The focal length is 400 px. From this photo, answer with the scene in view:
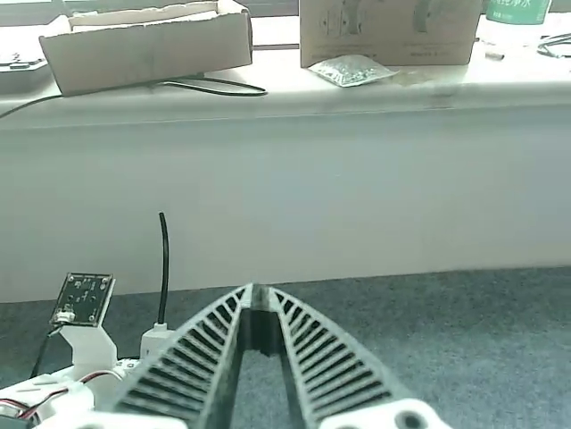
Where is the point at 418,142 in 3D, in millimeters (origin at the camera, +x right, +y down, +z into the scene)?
(132, -78, 436)

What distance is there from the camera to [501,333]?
1.524 ft

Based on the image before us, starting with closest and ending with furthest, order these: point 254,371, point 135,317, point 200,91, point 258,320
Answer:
point 258,320 → point 200,91 → point 254,371 → point 135,317

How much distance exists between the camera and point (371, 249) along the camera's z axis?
20.31 inches

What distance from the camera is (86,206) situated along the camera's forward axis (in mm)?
461

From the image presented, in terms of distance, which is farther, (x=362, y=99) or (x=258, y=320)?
(x=362, y=99)

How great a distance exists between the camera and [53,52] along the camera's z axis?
335 mm

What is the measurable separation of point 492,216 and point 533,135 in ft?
0.350

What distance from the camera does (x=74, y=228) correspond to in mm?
476

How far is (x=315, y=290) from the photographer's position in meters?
0.531

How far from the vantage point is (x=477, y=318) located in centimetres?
48.5

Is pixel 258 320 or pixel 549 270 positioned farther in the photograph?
pixel 549 270

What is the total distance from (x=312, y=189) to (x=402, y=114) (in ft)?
0.416

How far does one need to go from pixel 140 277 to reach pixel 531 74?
1.646 ft

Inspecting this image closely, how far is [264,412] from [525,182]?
0.383m

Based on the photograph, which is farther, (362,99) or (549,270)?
(549,270)

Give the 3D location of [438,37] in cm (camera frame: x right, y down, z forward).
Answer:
(14.6, -18.2, 41.7)

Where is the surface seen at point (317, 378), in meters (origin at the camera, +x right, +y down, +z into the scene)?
(0.004, 0.036, 0.089)

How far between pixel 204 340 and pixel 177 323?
16.72 inches

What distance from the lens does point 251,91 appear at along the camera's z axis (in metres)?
0.367

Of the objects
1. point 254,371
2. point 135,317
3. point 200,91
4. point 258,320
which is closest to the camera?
point 258,320

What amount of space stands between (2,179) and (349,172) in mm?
380

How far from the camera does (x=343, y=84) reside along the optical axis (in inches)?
14.60
